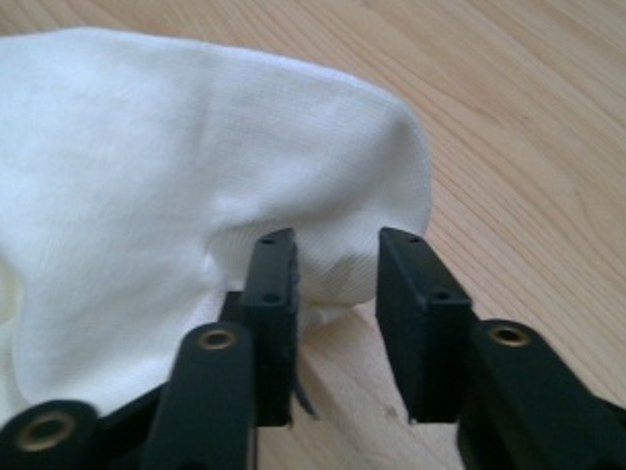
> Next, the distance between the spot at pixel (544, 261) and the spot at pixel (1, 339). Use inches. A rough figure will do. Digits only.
7
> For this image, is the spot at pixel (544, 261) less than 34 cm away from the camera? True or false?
true
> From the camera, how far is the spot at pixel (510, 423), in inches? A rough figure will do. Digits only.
2
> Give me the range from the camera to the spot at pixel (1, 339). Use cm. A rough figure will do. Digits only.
12
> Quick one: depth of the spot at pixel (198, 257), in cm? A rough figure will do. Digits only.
10
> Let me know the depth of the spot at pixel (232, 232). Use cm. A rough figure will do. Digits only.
10
